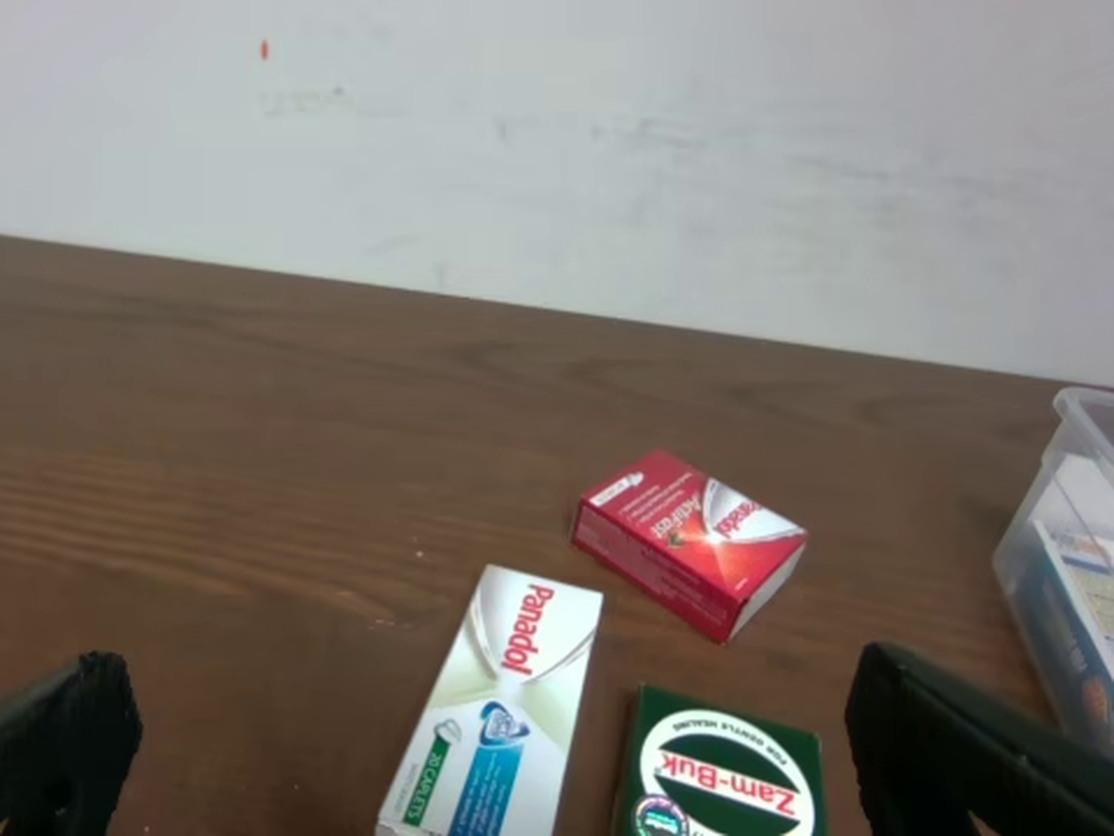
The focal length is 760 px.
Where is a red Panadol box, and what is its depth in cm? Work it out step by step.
Position in the image: (688, 537)
Edges: (609, 481), (771, 594)
Apparent size = √((771 − 609)² + (594 − 481)²) = 198 px
True size ≈ 8.8 cm
Distance = focal length × true size / apparent size = 760 × 8.8 / 198 = 33.8 cm
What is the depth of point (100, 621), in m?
0.304
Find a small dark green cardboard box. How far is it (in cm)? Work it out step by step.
Position in the image: (725, 776)
Edges: (625, 760), (818, 760)
Apparent size = 818 − 625 = 193 px
True size ≈ 6.7 cm
Distance = focal length × true size / apparent size = 760 × 6.7 / 193 = 26.4 cm
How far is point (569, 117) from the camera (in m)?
0.533
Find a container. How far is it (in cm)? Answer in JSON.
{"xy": [1105, 546], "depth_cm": 30.2}
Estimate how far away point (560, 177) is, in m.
0.556
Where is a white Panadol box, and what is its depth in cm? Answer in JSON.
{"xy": [476, 788], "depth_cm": 23.1}
